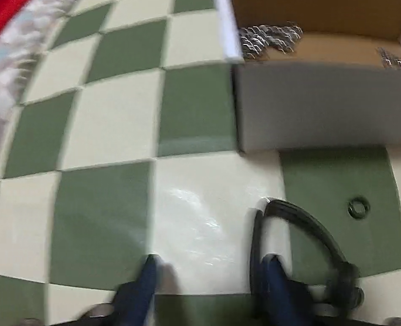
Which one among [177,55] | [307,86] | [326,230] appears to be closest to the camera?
[307,86]

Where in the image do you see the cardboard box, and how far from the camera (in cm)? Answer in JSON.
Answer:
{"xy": [349, 108], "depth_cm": 10.8}

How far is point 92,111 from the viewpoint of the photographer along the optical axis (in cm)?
18.5

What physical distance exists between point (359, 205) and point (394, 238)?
30mm

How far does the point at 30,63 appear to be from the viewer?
0.28 metres

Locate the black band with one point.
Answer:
[301, 223]

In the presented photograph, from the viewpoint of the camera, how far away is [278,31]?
0.609 feet

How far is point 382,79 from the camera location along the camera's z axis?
86mm

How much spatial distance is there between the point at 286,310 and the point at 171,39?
0.21 m

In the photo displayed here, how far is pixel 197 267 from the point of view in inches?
4.97

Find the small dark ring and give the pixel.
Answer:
(358, 208)

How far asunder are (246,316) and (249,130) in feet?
0.31

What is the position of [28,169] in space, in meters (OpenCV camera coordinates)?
(-0.137, 0.001, 0.174)

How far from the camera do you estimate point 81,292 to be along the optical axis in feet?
0.42

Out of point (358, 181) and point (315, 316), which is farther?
point (358, 181)

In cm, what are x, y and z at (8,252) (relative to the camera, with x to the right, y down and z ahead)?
(-14.6, 6.2, 14.7)

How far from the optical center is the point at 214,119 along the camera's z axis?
163 millimetres

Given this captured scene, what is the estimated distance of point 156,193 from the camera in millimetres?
148

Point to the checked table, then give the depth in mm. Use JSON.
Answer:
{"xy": [108, 125], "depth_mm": 176}

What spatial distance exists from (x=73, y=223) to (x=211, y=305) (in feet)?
0.32

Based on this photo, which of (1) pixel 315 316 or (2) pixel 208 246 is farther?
(2) pixel 208 246
